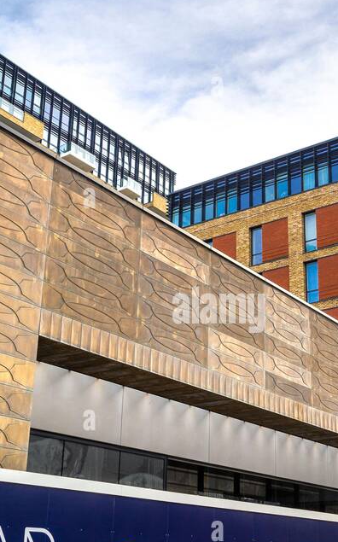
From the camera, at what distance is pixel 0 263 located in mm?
10575

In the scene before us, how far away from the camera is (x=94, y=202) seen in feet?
41.4

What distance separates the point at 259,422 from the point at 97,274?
6765mm

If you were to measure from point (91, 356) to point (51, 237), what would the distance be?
202 centimetres

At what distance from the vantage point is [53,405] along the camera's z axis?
12.7m

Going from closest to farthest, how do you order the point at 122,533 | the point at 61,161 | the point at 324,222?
the point at 122,533 → the point at 61,161 → the point at 324,222

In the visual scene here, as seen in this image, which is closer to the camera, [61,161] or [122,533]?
[122,533]

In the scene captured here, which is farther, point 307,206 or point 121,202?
point 307,206

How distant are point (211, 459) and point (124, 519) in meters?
6.61

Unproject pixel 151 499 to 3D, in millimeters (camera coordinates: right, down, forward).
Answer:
(-266, 3394, 10325)

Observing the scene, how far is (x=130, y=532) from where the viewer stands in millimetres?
9861

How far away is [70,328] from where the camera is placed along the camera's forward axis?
11.3 meters

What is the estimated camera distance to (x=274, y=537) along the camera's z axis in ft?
41.8

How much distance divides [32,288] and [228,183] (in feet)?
115

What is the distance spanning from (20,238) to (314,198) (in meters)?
30.6

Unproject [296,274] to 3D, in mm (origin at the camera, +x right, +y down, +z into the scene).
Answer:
(6959, 193, 38608)

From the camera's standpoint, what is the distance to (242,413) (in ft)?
51.9

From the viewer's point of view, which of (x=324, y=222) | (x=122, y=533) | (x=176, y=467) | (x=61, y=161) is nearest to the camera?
(x=122, y=533)

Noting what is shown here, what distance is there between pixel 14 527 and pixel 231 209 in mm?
36788

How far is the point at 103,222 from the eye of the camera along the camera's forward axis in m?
12.7

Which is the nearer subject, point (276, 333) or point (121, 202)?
point (121, 202)

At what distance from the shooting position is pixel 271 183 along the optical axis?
42.7 metres

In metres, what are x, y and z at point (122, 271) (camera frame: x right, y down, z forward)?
(-0.81, 0.03, 12.68)
